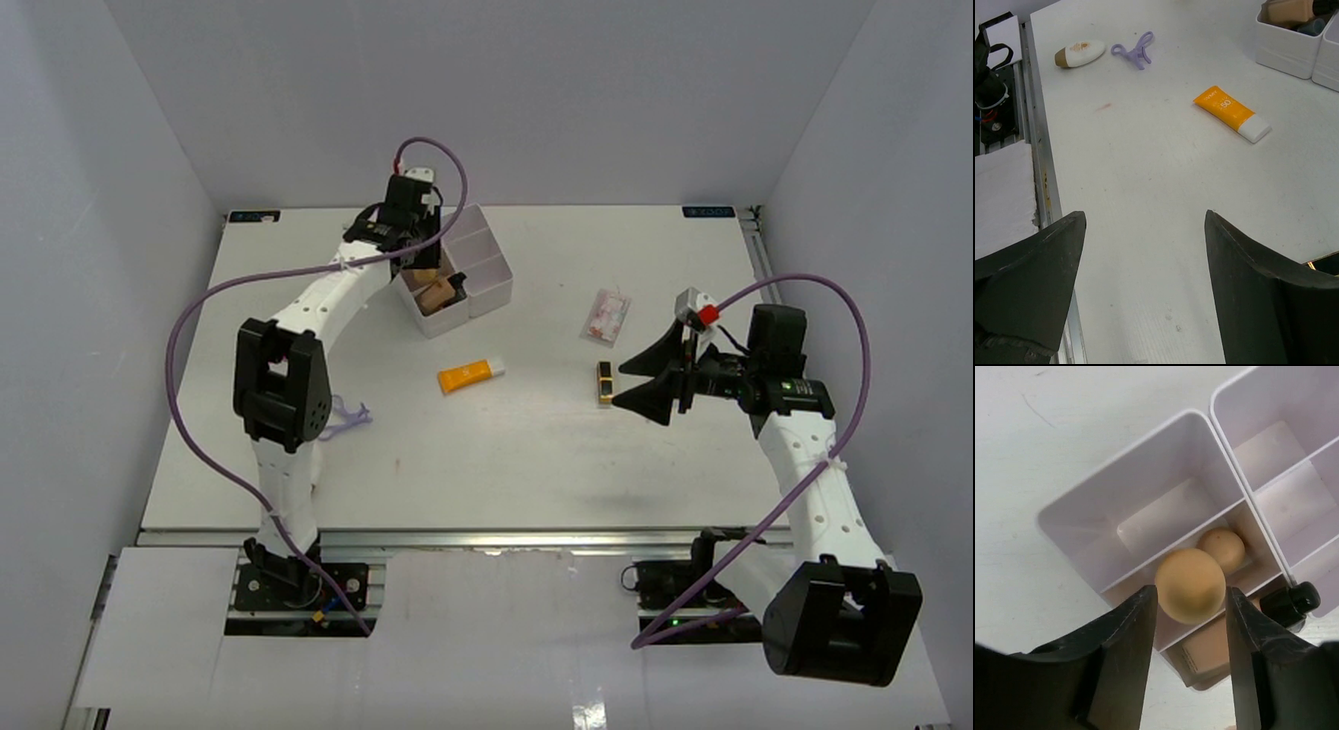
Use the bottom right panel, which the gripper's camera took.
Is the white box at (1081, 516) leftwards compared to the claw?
yes
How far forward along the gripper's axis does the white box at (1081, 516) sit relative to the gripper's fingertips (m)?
Around 0.042 m to go.
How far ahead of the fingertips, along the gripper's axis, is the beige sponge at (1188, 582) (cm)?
Still 1.1 cm.
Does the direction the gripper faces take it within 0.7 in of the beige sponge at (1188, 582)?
yes
